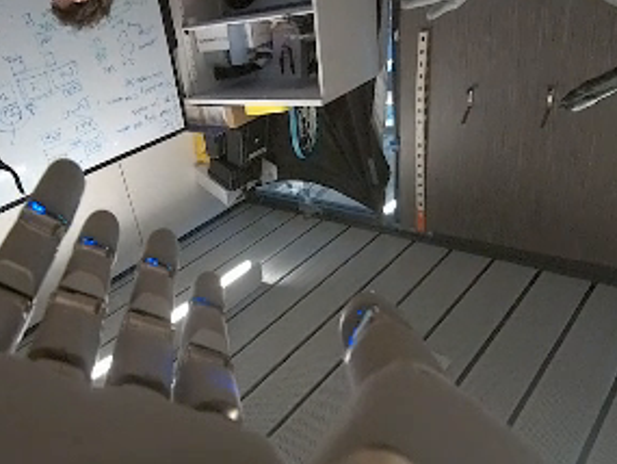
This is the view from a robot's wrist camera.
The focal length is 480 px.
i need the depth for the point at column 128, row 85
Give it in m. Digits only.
2.21

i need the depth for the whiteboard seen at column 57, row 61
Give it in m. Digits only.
1.94

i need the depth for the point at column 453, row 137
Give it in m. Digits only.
2.40

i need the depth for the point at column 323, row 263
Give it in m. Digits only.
2.59

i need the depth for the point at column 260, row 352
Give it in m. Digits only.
2.02

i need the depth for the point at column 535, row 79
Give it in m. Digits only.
2.12

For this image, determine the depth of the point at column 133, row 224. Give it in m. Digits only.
2.69

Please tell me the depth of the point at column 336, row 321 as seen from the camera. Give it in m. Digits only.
2.16

